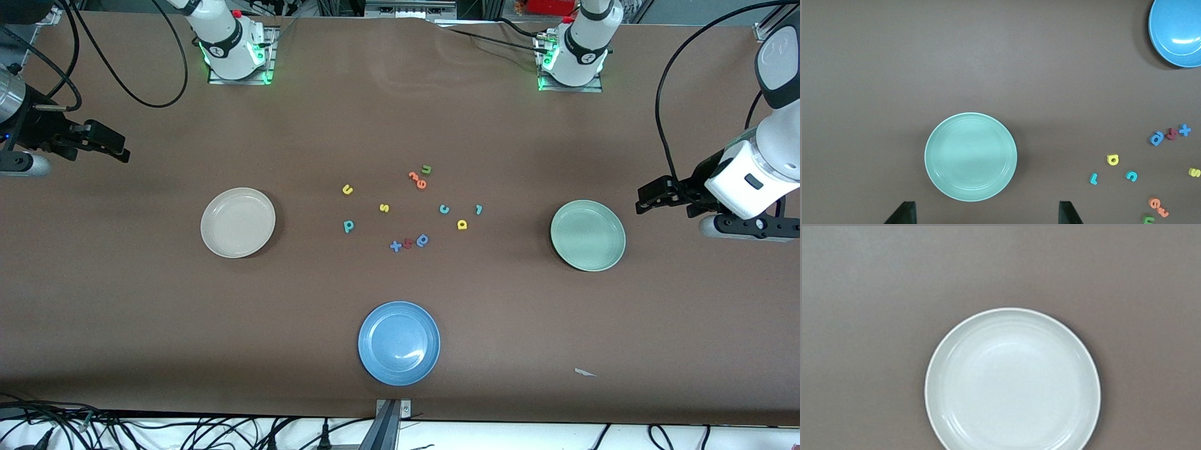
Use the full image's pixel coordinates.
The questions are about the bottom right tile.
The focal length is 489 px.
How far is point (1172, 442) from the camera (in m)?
0.57
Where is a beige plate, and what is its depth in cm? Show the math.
Pixel: (1012, 395)
Edges: (924, 394), (1100, 394)
Size in pixels = 1100 - 924 = 176 px
Actual size ~ 20.1 cm
Depth = focal length * actual size / size in pixels = 489 * 20.1 / 176 = 55.8 cm
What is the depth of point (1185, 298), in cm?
54.3
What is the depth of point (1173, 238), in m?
0.53
